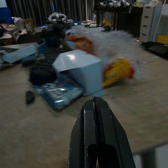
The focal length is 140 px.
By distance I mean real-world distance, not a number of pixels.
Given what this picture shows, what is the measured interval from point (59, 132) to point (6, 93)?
0.572ft

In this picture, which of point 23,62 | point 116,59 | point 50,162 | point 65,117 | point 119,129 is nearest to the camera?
point 119,129

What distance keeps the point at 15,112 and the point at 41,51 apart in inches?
12.15

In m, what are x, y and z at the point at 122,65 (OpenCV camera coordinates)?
(0.079, -0.039, 0.294)

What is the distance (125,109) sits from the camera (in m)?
0.25

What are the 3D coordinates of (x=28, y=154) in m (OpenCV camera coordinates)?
(-0.071, 0.091, 0.186)

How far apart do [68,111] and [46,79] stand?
99mm

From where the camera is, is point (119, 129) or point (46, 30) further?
point (46, 30)

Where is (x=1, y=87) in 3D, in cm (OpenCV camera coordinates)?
(-19.4, 0.8, 33.4)

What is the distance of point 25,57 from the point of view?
43.3cm

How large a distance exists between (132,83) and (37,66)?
220mm

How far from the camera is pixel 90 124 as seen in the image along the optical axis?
0.08 m

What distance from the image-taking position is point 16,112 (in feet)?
0.84

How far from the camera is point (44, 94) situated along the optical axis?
11.46 inches

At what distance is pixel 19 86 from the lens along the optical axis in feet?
1.09

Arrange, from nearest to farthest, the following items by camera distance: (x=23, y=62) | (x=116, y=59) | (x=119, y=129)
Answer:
(x=119, y=129) < (x=116, y=59) < (x=23, y=62)

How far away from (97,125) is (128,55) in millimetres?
264

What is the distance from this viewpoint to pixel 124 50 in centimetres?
31.3

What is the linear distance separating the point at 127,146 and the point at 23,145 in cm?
17.4

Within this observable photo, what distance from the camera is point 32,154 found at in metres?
0.18

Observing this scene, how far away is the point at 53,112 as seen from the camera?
25.1 cm

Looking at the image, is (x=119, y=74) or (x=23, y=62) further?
(x=23, y=62)
